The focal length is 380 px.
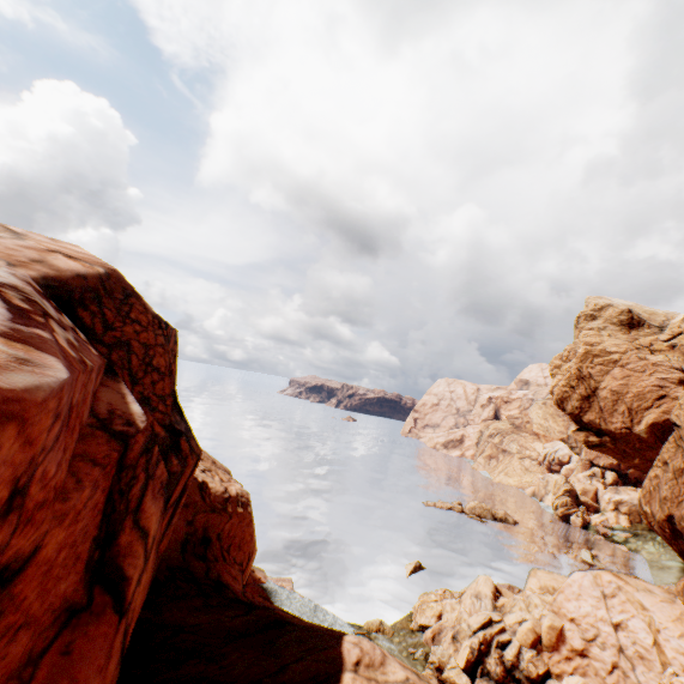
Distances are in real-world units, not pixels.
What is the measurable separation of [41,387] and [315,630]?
935 cm

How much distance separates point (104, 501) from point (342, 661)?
6.15 m

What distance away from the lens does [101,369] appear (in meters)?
6.92

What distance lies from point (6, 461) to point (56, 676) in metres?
3.74

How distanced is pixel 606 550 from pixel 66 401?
85195 mm

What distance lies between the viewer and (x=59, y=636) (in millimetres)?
5156

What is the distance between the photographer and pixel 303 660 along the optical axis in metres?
8.19

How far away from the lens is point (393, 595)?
40.4 meters

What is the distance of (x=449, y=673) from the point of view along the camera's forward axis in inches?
1044

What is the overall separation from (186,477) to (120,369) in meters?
3.32

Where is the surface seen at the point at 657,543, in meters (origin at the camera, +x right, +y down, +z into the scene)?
(55.74, 35.60, 66.84)

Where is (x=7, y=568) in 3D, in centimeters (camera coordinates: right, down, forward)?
(-340, 231, 400)

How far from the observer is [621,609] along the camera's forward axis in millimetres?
26293

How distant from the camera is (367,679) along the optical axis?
793cm

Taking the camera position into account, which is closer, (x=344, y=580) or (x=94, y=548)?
(x=94, y=548)

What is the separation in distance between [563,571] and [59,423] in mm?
67570

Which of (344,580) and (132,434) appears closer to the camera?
(132,434)

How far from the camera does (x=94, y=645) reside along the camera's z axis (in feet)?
18.1

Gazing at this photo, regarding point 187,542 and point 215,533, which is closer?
point 187,542

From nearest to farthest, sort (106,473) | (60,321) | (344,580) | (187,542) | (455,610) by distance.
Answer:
(106,473)
(60,321)
(187,542)
(455,610)
(344,580)

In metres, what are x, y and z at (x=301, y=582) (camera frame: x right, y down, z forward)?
(-4.18, 24.96, 40.00)

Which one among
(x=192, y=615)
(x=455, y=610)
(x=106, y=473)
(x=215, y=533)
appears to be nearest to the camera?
(x=106, y=473)

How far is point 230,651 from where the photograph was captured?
8.35m
